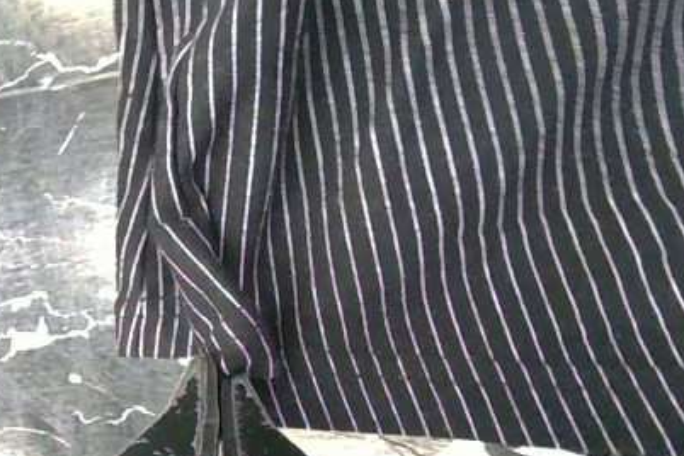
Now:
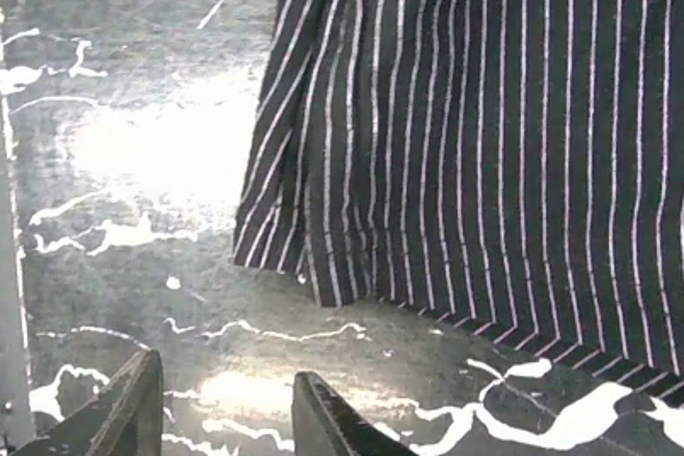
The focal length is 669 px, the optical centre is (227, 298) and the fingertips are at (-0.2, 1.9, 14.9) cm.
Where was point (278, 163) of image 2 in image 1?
[139, 261]
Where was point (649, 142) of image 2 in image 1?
[440, 210]
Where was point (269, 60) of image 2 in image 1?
[118, 175]
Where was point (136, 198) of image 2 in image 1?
[32, 306]
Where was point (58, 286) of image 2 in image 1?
out of view
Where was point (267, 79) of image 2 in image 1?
[119, 191]
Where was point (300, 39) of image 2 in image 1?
[139, 153]
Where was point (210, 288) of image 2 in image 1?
[106, 379]
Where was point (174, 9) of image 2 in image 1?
[38, 139]
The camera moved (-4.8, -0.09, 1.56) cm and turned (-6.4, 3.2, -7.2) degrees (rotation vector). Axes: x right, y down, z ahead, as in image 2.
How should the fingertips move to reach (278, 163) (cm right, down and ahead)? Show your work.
Same point in image 1: (139, 261)
Lens distortion: small
With the camera's turn undone = (139, 261) rotated by (6.4, -3.2, 7.2) degrees = (110, 171)
Shift in x = 110 − 278 = -168 px
Pixels from centre = 110 − 227 = -117 px
Depth = (focal length × move right − pixels from centre × move ahead) ÷ shift = (669 × (-4.8) − (-117) × 1.56) ÷ (-168) = (-3211.2 − (-182.52)) ÷ (-168) = -3028.68 ÷ (-168) = 18.0 cm
Right of the camera = (x − centre x) × depth ÷ focal length = (278 − 227) × 18.0 ÷ 669 = 1.4 cm
Down from the camera = (y − centre y) × depth ÷ focal length = (163 − 298) × 18.0 ÷ 669 = -3.6 cm
Offset = (right, down, depth) − fingertips = (1.4, -3.6, 18.0) − (-0.2, 1.9, 14.9) = (1.6, -5.5, 3.1) cm
Is that point where the fingertips would close? no
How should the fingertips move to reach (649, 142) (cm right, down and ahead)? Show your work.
Same point in image 1: (440, 210)
Lens distortion: small
With the camera's turn undone = (440, 210) rotated by (6.4, -3.2, 7.2) degrees = (417, 160)
Shift in x = 417 − 649 = -232 px
Pixels from centre = 417 − 227 = 190 px
Depth = (focal length × move right − pixels from centre × move ahead) ÷ shift = (669 × (-4.8) − 190 × 1.56) ÷ (-232) = (-3211.2 − 296.4) ÷ (-232) = -3507.6 ÷ (-232) = 15.1 cm
Right of the camera = (x − centre x) × depth ÷ focal length = (649 − 227) × 15.1 ÷ 669 = 9.5 cm
Down from the camera = (y − centre y) × depth ÷ focal length = (142 − 298) × 15.1 ÷ 669 = -3.5 cm
Offset = (right, down, depth) − fingertips = (9.5, -3.5, 15.1) − (-0.2, 1.9, 14.9) = (9.7, -5.4, 0.2) cm
Is that point where the fingertips would close? no
